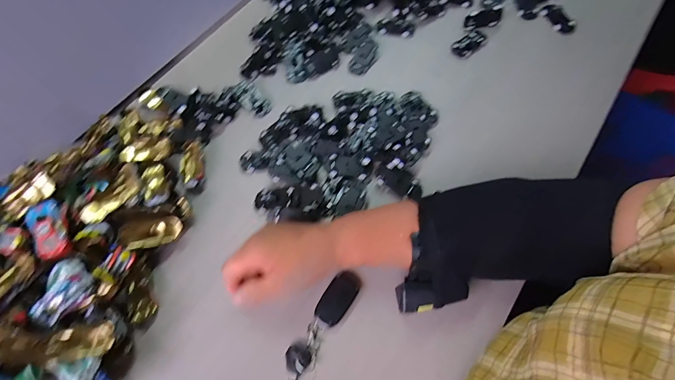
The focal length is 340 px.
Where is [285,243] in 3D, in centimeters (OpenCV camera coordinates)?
(-5.4, 5.5, 35.4)

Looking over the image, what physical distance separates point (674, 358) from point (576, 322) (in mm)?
51

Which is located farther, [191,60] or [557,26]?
[191,60]

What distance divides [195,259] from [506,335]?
35.8cm

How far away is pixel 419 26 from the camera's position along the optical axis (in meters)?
0.583

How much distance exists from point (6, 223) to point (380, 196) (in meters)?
0.420

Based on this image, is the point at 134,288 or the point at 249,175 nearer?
the point at 134,288

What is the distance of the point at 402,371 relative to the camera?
35.9 centimetres

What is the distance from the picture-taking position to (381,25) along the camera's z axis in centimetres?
58.0

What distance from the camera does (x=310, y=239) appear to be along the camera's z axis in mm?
354

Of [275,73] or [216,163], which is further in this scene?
[275,73]

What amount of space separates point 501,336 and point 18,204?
1.736ft

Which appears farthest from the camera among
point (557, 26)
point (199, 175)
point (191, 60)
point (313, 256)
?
point (191, 60)

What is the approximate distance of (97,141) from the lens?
0.497m

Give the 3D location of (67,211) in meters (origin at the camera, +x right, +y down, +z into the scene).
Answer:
(-0.308, 0.025, 0.390)

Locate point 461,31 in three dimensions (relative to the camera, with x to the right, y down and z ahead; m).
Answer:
(0.205, -0.262, 0.566)

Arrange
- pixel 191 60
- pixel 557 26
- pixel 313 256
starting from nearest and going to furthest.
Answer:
pixel 313 256
pixel 557 26
pixel 191 60

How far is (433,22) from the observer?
0.587 metres

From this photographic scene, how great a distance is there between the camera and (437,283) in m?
0.356

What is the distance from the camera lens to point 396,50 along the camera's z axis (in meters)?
0.575

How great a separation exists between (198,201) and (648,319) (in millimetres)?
457

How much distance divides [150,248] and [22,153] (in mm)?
575

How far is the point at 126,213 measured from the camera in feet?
1.337
